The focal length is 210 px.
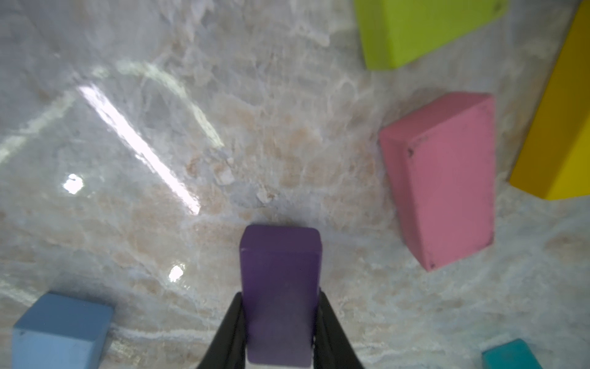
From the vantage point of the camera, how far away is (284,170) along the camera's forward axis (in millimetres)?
79

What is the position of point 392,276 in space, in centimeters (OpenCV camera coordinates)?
(5.9, 4.6, 11.1)

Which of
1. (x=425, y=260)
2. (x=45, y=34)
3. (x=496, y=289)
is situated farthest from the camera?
(x=496, y=289)

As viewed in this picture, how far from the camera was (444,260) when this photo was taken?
0.09 metres

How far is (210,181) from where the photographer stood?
3.07 inches

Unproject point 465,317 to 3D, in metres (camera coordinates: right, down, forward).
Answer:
(0.121, 0.081, 0.135)

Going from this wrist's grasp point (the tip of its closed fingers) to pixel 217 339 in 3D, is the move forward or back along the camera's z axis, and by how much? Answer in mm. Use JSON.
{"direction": "back", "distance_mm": 28}

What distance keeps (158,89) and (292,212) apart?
0.202 feet

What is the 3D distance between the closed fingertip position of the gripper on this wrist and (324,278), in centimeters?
2.4

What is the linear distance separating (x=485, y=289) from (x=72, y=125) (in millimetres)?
213

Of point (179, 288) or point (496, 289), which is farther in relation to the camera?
point (496, 289)

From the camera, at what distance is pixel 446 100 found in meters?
0.07

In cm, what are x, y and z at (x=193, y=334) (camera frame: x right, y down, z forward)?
(-4.9, 7.7, 11.5)

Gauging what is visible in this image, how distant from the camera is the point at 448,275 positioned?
0.12 meters

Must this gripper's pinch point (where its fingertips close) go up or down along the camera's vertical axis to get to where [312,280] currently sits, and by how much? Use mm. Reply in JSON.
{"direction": "up", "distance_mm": 19}

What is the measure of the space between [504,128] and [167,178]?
131mm

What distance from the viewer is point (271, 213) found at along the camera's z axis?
0.283 feet

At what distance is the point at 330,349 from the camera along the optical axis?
0.06 metres

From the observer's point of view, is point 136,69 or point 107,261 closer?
point 136,69

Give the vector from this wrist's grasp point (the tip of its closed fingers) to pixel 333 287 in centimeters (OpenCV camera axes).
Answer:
(2.7, 0.0, 1.4)

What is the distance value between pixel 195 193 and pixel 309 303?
0.191ft

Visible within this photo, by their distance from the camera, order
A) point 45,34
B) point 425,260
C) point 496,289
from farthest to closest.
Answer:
point 496,289
point 425,260
point 45,34

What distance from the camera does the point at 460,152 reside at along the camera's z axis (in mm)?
66

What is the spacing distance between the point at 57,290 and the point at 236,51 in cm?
12.3

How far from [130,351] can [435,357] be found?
206 millimetres

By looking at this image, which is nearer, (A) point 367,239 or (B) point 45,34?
(B) point 45,34

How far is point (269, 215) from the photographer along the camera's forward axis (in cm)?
8.7
